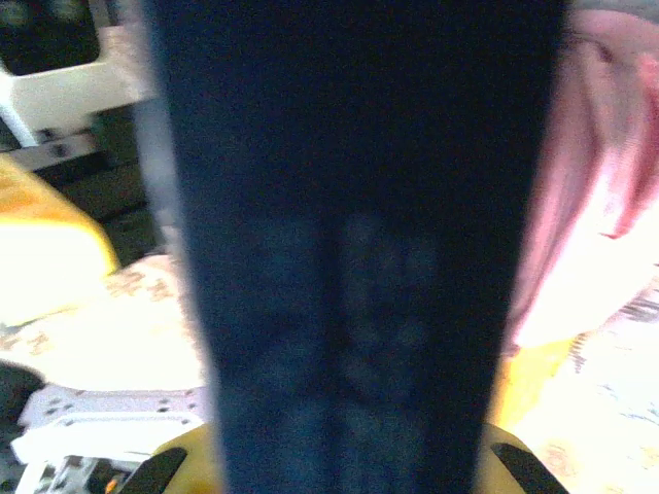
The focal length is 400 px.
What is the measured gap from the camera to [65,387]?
0.425 metres

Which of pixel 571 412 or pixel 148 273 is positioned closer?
pixel 571 412

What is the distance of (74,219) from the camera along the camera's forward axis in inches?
4.15

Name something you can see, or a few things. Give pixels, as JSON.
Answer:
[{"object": "book", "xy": [350, 258]}]

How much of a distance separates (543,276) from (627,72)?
0.149 meters

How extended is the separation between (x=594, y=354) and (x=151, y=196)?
0.315 m

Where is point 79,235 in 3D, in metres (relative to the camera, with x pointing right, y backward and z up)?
(-0.066, -0.104, 0.003)

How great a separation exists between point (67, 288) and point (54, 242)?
0.046 ft

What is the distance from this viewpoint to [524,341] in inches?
12.20

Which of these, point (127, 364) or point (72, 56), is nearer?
point (72, 56)

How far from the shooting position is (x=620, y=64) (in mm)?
277

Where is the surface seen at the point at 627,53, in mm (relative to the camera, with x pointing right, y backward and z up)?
(209, -282, 138)

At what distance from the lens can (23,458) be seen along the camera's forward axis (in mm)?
377

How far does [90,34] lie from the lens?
16.3 centimetres

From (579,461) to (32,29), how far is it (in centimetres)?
38.7

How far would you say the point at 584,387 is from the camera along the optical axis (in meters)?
0.290

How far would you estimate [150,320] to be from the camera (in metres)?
0.701

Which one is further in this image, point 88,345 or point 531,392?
point 88,345
